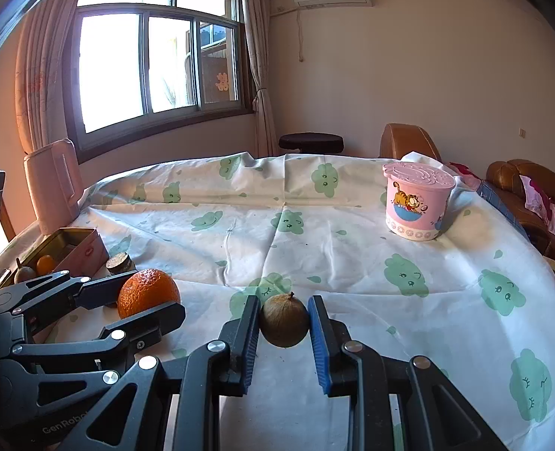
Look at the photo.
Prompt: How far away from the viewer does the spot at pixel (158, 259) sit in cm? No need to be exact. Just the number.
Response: 26

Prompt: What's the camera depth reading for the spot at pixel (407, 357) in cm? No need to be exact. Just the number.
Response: 13

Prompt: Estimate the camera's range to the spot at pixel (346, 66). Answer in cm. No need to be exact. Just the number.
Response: 184

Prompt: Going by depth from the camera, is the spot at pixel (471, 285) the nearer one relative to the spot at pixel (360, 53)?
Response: Yes.

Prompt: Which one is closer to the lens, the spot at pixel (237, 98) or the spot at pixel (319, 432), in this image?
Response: spot at pixel (319, 432)

